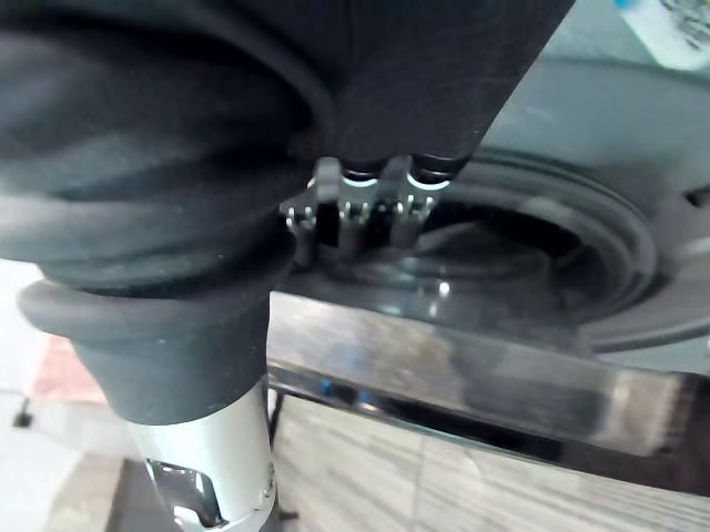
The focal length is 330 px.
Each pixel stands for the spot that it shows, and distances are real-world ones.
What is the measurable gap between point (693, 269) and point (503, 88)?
130mm

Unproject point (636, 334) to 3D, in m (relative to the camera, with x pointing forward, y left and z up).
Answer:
(0.188, -0.164, -0.030)

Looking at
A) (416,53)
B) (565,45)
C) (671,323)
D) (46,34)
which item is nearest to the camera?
(46,34)

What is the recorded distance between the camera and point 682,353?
0.523ft

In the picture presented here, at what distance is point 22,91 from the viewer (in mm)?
44

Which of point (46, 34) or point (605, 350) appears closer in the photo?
point (46, 34)

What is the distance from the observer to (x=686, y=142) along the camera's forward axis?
0.391 feet

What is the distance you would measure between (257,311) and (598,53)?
0.143 m

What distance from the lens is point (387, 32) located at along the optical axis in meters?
0.058

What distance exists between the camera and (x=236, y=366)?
0.072m

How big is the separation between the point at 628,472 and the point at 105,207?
23.5 cm

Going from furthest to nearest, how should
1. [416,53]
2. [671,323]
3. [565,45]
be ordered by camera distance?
[671,323], [565,45], [416,53]

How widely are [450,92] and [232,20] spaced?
0.052 metres

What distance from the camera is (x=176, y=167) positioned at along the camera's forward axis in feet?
0.170

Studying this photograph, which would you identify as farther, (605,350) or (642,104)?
(605,350)

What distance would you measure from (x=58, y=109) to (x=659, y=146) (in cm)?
18.6

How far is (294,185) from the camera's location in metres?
0.066

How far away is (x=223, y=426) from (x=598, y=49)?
163 mm

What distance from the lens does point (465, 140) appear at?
0.089 metres

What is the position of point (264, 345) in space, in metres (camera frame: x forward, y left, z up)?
(0.076, 0.018, -0.015)

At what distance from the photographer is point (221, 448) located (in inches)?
3.04

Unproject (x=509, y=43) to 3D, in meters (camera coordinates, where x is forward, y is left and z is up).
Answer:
(0.062, -0.031, 0.044)
